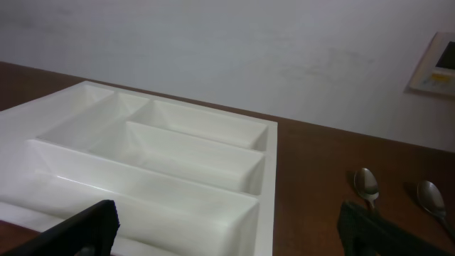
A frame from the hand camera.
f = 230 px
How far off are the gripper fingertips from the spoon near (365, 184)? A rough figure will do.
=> The spoon near (365, 184) lies roughly 381 mm from the fingertips.
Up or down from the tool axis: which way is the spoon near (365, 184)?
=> In the gripper's own frame, pointing straight at the spoon near (365, 184) requires the gripper to move down.
